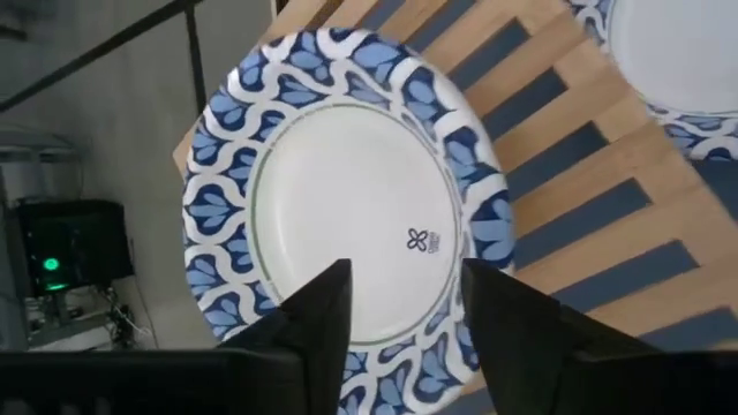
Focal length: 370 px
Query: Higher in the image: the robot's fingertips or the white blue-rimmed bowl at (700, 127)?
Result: The white blue-rimmed bowl at (700, 127) is higher in the image.
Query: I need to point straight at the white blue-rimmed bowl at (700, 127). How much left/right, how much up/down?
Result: 19.6 centimeters to the right and 2.6 centimeters up in the gripper frame.
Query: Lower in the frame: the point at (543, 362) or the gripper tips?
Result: The point at (543, 362) is lower in the frame.
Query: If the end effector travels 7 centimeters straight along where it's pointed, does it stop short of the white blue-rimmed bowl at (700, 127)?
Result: yes
